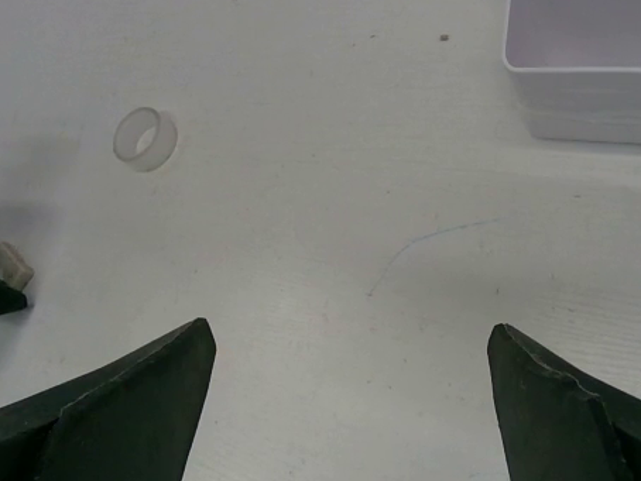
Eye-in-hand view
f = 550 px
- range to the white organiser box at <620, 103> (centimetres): 26
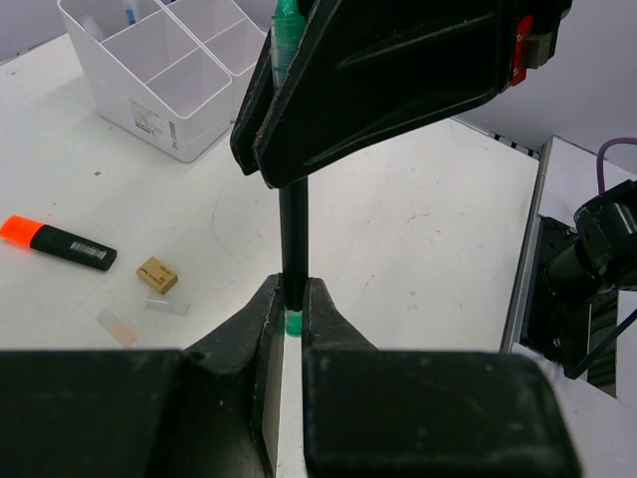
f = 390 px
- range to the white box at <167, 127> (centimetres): 43
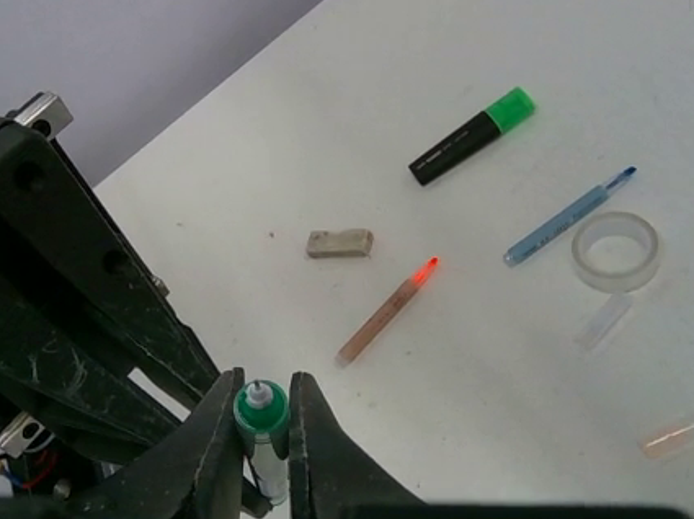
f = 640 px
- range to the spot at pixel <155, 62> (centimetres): 74
